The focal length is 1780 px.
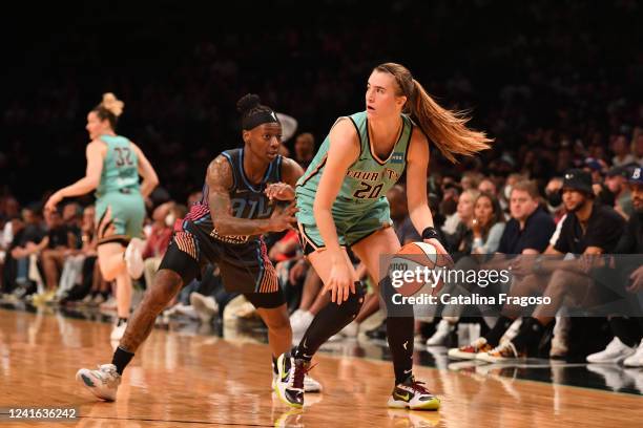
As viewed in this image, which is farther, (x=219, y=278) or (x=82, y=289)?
(x=82, y=289)

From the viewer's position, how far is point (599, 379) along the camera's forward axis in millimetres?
10887

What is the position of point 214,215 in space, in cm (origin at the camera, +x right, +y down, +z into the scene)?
(-54, 1, 905)

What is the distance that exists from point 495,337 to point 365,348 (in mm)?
1323

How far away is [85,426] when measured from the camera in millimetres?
7765

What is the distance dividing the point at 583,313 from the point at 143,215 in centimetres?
403

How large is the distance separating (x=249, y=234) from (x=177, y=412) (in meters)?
0.96

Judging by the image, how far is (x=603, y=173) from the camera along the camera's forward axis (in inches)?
632

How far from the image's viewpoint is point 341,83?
2839 centimetres

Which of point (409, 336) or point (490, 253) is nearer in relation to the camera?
point (409, 336)

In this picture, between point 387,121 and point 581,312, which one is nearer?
point 387,121

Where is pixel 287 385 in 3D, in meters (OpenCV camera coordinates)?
(-0.17, 0.84, 8.76)

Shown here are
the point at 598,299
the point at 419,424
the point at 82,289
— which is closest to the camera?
the point at 419,424

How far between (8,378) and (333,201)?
274 centimetres

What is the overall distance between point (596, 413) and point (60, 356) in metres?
4.88

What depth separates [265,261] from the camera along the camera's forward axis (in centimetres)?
971

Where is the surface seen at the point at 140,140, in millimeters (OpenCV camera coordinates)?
(-3127, -1278, 30765)

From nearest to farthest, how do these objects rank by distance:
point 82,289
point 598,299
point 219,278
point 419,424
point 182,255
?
point 419,424 → point 182,255 → point 598,299 → point 219,278 → point 82,289

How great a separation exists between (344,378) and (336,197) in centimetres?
237

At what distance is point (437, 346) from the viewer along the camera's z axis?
14169mm

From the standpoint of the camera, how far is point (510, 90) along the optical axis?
2415cm

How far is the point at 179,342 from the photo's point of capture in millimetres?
14502

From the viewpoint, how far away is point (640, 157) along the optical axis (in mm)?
16837
